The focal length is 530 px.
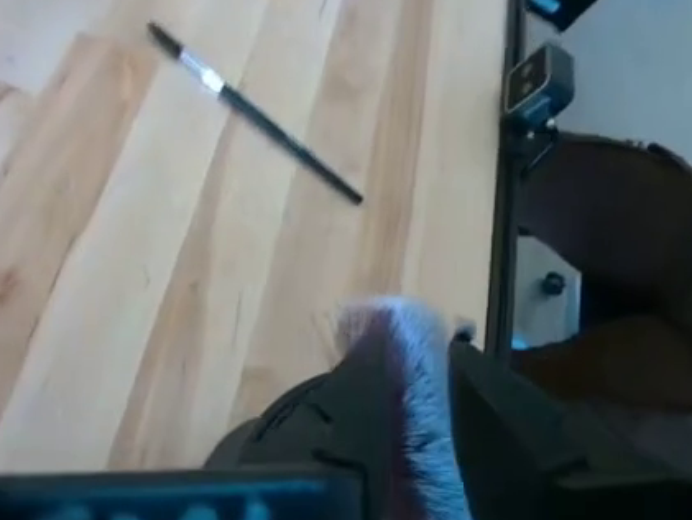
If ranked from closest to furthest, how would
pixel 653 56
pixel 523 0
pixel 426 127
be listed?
pixel 426 127, pixel 523 0, pixel 653 56

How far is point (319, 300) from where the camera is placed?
289 millimetres

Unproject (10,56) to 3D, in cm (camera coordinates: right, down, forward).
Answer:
(-16.5, -10.0, 27.2)

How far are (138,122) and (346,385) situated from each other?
0.815ft

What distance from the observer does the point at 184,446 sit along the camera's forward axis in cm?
24.0

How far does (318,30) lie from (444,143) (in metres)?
0.113

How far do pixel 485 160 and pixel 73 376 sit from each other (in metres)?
0.286

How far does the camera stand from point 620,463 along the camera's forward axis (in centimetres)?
5.9

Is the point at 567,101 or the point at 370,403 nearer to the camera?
the point at 370,403

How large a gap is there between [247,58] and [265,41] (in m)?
0.019

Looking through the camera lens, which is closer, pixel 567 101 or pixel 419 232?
pixel 419 232

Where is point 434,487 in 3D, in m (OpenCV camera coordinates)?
(0.019, 0.049, 0.113)

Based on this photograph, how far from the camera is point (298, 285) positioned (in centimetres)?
28.7

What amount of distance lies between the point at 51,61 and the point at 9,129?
4.5 centimetres

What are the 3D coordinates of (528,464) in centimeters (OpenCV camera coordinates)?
(2.3, 2.5, 6.4)

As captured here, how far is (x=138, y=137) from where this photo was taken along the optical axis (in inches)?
11.14

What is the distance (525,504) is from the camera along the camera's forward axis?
65mm

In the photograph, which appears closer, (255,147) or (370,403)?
(370,403)

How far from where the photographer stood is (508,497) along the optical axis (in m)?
0.071

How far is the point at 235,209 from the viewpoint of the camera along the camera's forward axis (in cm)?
28.9

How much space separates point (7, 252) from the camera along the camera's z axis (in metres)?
0.241

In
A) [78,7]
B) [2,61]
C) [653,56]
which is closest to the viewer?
[2,61]

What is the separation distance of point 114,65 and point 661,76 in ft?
7.728
